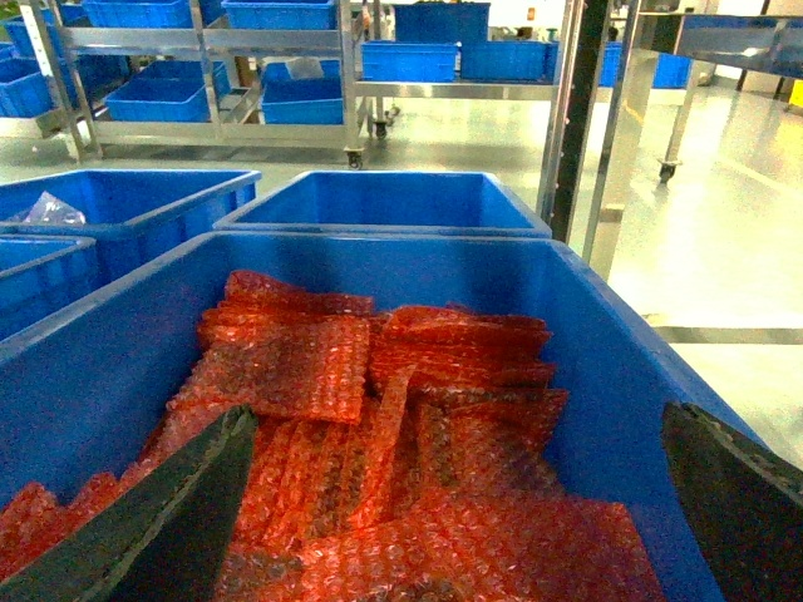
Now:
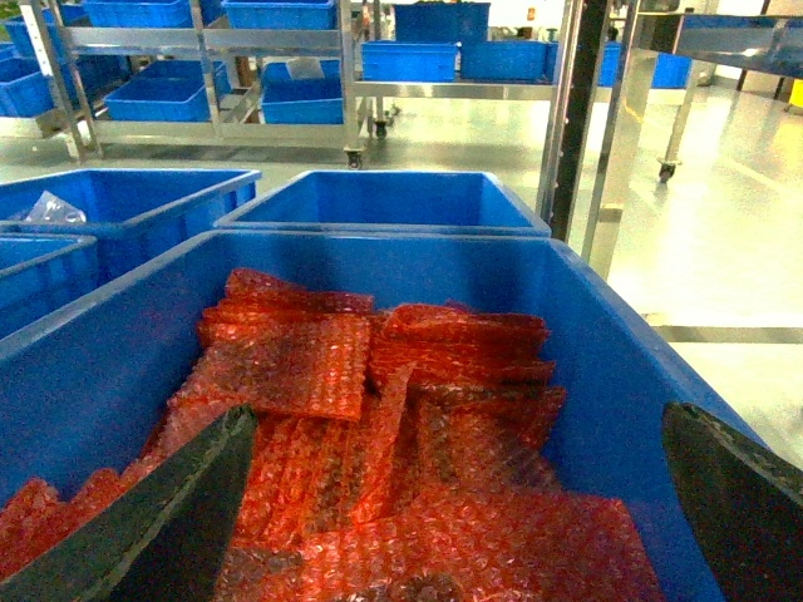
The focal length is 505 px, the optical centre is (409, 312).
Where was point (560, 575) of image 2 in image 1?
[562, 581]
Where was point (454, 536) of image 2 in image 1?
[455, 541]
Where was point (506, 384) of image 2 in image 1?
[507, 386]
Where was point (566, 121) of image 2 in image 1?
[567, 121]
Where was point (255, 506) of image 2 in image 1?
[254, 510]
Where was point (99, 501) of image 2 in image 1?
[97, 505]
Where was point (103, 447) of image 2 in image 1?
[101, 450]
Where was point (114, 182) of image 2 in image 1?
[114, 183]
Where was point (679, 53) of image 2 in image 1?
[680, 53]
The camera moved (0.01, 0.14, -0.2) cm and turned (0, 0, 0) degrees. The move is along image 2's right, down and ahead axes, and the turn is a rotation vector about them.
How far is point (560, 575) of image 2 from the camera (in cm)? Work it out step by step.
Match in image 1: (562, 581)
Lens distortion: small
Corrected for the turn = (562, 581) rotated by (0, 0, 0) degrees = (562, 581)
Parallax in y = 581 - 575 = 6 px, too small to triangulate
Depth ≈ 20.9 cm
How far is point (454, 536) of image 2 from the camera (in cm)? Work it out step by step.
Match in image 1: (455, 541)
Lens distortion: small
Corrected for the turn = (455, 541) rotated by (0, 0, 0) degrees = (455, 541)
Parallax in y = 541 - 536 = 5 px, too small to triangulate
Depth ≈ 22.9 cm
